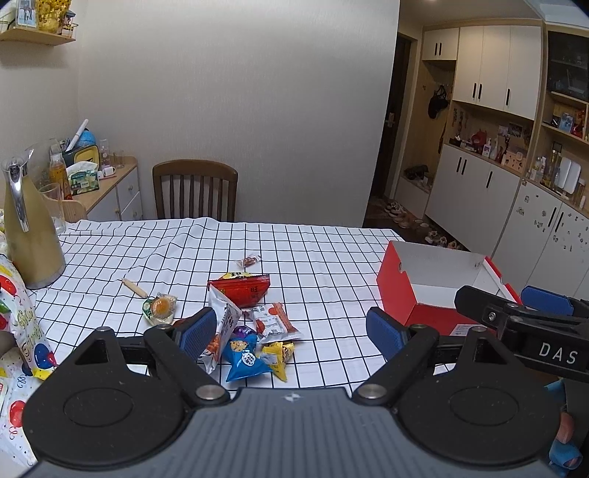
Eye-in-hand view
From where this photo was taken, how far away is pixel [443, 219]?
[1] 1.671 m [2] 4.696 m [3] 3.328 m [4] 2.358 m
[4] 2.358 m
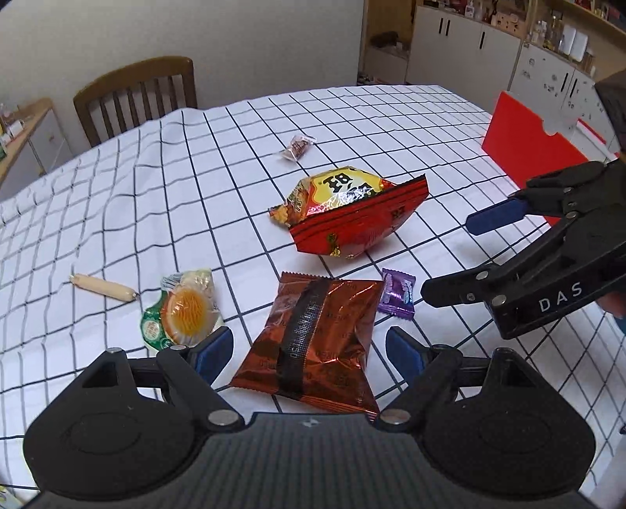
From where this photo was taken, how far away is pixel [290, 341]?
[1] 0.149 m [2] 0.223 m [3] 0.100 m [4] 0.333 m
[1] 0.149 m
